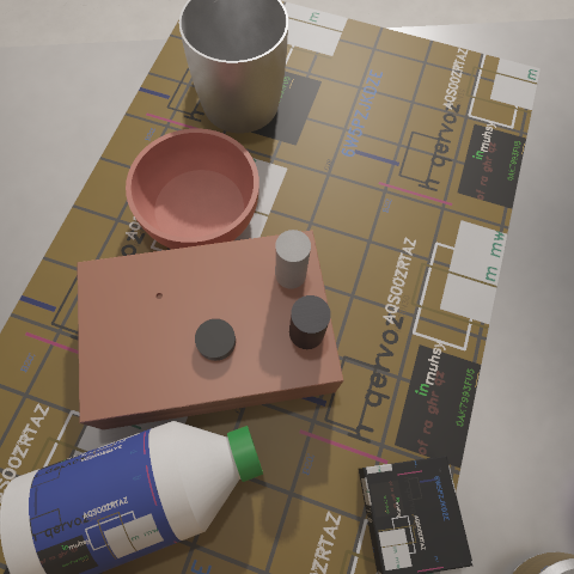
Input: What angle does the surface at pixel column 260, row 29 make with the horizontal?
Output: 87 degrees.
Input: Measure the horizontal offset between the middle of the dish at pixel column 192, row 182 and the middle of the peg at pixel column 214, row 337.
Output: 12 cm.
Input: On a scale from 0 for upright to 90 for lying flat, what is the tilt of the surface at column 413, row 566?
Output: 90 degrees.
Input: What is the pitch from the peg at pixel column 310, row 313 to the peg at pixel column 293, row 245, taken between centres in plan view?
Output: 4 cm.
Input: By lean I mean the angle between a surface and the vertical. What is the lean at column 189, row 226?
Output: 90 degrees.
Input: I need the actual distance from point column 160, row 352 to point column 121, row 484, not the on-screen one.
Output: 8 cm.
